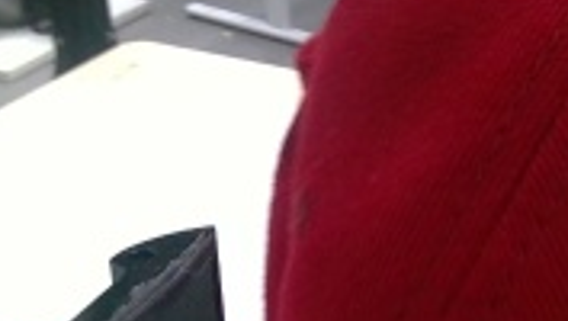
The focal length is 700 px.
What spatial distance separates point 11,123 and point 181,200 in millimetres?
172

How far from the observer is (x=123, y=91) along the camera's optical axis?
613 millimetres

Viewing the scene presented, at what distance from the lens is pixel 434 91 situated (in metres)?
0.090

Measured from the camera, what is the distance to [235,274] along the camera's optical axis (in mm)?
405

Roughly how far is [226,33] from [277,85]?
81.59 inches

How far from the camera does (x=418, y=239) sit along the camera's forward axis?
0.280 ft

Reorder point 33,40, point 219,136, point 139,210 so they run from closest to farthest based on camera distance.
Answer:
point 139,210, point 219,136, point 33,40

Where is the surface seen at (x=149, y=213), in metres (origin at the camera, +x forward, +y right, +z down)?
(0.458, -0.080, 0.034)

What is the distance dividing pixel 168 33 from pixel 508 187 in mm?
2614

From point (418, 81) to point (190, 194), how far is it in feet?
1.291

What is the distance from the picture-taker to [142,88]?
617 millimetres

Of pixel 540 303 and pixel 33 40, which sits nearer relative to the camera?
pixel 540 303

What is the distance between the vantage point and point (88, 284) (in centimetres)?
40.1

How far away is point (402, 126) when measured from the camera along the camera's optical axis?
0.301ft

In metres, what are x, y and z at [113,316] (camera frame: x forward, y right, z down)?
(0.079, -0.018, 0.017)

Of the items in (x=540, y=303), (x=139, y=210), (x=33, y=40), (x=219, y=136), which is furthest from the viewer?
(x=33, y=40)

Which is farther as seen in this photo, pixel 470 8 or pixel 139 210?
pixel 139 210

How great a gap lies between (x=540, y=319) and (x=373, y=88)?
0.038 metres

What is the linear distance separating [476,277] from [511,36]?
31 millimetres

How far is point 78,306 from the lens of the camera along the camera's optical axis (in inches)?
15.19

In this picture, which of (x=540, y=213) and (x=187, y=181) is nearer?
(x=540, y=213)

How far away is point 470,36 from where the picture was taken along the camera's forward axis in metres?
0.089

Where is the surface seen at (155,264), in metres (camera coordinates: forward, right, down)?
(0.093, -0.016, 0.013)
